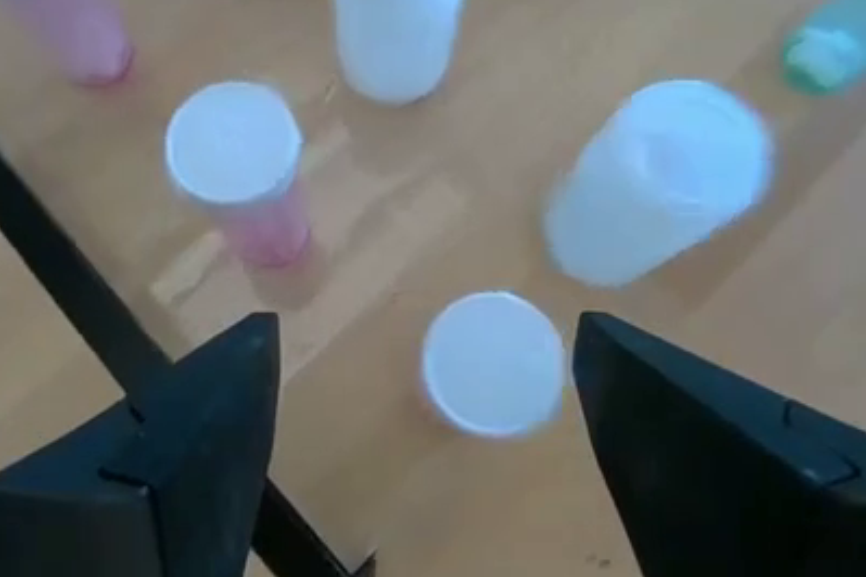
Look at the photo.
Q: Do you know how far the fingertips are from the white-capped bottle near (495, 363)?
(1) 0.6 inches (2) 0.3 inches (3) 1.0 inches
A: 3
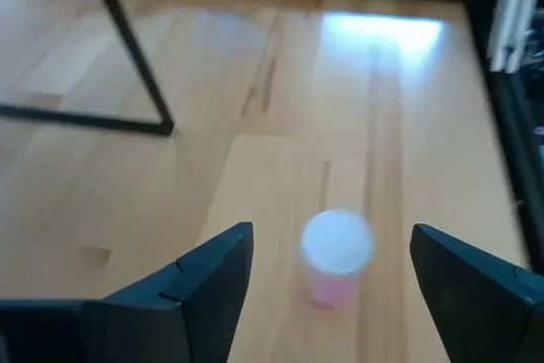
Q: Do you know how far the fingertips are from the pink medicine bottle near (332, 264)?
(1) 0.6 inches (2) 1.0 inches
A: 1
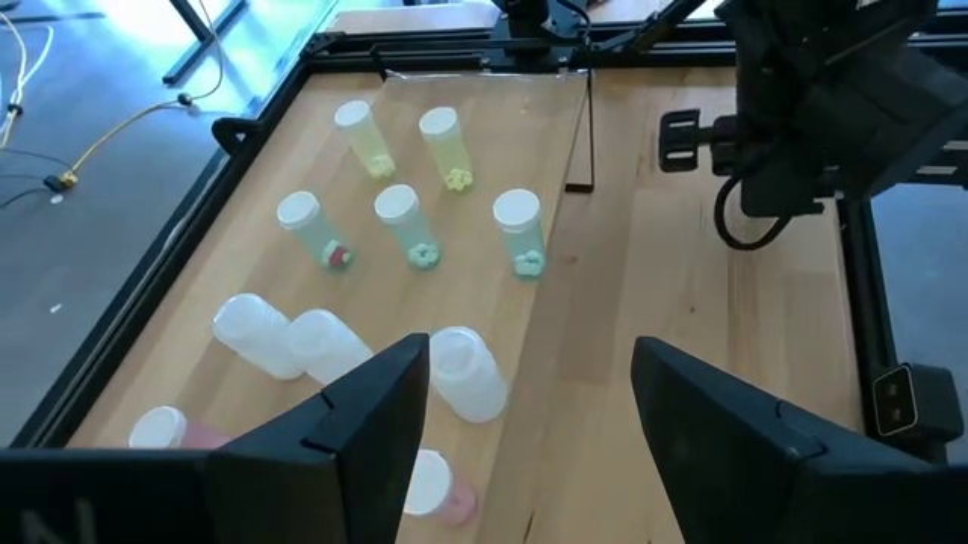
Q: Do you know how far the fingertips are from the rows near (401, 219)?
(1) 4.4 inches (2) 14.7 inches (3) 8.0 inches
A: 3
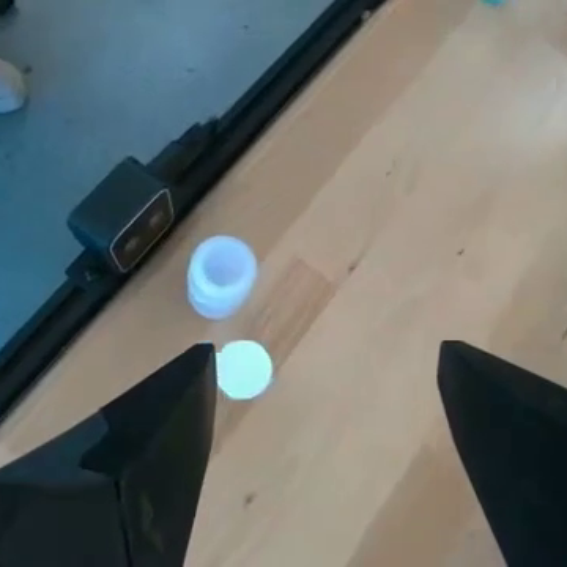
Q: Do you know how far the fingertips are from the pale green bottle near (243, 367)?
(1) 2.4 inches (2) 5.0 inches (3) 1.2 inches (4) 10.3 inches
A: 2
